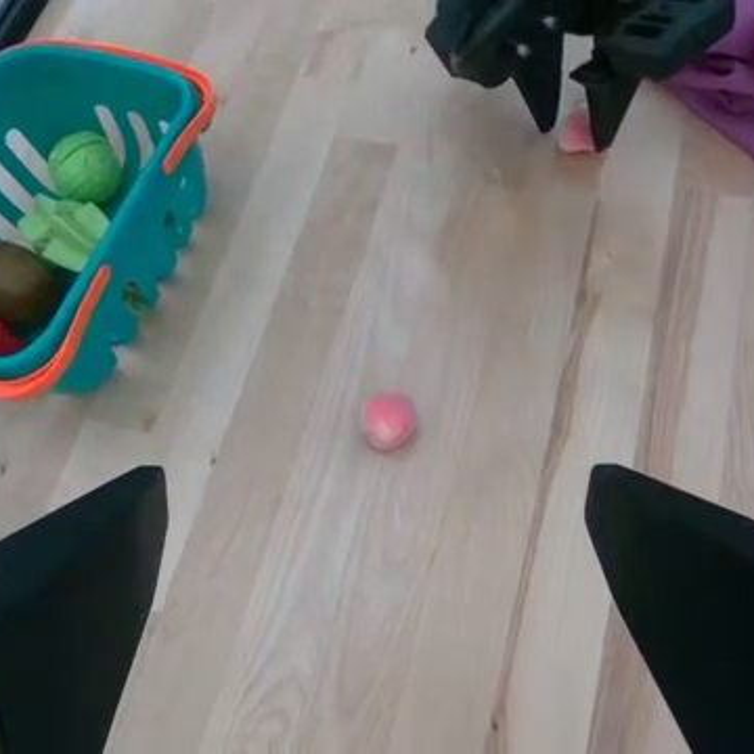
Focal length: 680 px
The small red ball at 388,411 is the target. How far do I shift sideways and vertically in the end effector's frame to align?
27 mm right; 92 mm down

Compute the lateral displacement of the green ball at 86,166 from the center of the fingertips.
173 mm left

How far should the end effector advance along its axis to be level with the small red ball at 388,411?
Approximately 262 mm

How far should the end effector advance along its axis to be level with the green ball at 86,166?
Approximately 393 mm

